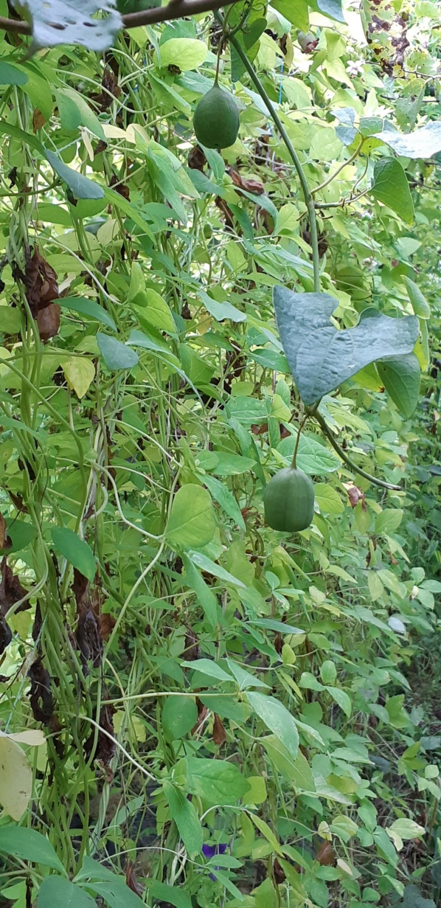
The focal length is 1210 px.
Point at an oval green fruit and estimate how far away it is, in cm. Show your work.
Position in the image: (216, 119)
Endpoints: (216, 147), (217, 85)
Size in the image = sqrt((217 - 216)^2 + (147 - 85)^2) = 62 px
Actual size ≈ 5.8 cm
Distance = focal length * actual size / size in the image = 1210 * 5.8 / 62 = 113.2 cm
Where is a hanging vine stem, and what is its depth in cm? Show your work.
Position in the image: (290, 151)
Endpoints: (217, 12), (317, 292)
Size in the image = sqrt((317 - 217)^2 + (292 - 12)^2) = 297 px
Actual size ≈ 24.2 cm
Distance = focal length * actual size / size in the image = 1210 * 24.2 / 297 = 98.6 cm
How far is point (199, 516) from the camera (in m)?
1.24
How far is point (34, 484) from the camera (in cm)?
126.6
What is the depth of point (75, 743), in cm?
129.2
